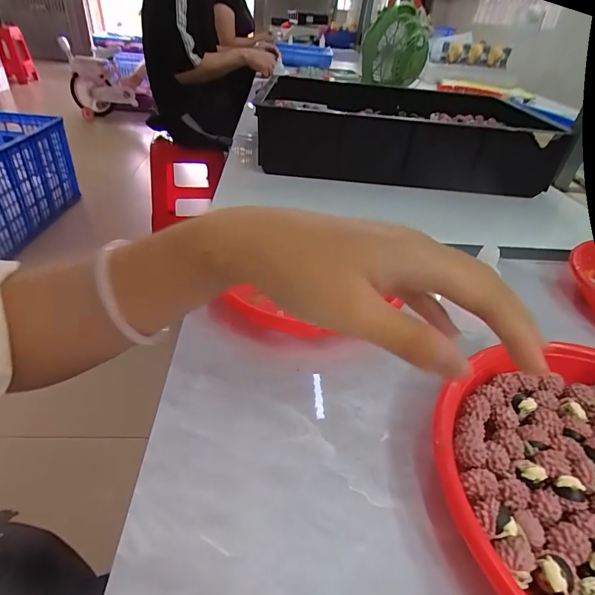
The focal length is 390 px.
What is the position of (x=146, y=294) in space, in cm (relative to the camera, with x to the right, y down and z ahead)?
(-8.3, -0.1, 21.2)

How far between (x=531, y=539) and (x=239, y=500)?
6.18 inches

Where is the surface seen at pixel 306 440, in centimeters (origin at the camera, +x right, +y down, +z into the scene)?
(0.6, 9.5, 25.5)

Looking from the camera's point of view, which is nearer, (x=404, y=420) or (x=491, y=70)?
(x=404, y=420)

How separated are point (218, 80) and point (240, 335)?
1.504 meters

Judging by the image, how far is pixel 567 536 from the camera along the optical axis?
0.200m

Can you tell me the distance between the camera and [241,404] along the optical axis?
0.892ft

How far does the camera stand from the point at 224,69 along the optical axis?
1.474 m

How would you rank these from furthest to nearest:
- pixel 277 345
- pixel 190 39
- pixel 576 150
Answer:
pixel 190 39, pixel 576 150, pixel 277 345

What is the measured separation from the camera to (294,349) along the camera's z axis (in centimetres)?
32.0

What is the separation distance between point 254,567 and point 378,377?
15.7 centimetres

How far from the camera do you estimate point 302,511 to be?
0.219m

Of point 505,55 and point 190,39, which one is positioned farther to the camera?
point 505,55

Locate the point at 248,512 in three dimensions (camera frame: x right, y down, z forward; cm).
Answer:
(-2.7, 12.0, 21.5)

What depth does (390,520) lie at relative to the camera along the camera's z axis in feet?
0.720

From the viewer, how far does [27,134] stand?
204.3cm

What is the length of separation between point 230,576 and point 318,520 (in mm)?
52

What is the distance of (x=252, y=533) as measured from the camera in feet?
0.682

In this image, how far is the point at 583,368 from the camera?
309 mm

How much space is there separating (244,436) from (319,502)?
0.204 ft

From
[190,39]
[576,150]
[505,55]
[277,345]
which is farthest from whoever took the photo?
[505,55]

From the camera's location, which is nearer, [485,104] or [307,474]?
[307,474]

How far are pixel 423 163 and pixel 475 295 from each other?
49.8 centimetres
